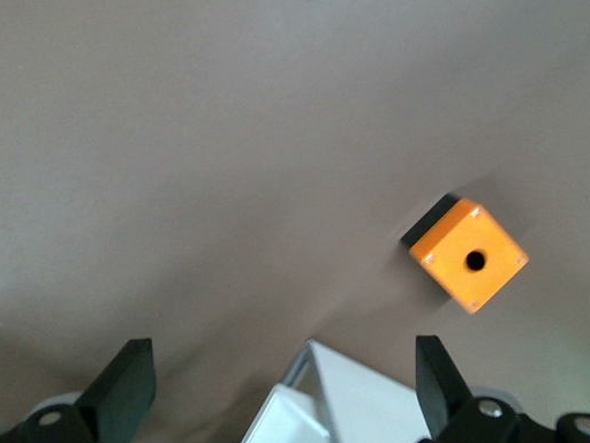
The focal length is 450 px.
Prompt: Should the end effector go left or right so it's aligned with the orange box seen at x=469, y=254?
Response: right

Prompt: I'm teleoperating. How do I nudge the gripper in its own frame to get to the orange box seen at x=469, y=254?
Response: right: 0.158 m, down: 0.035 m, forward: 0.245 m

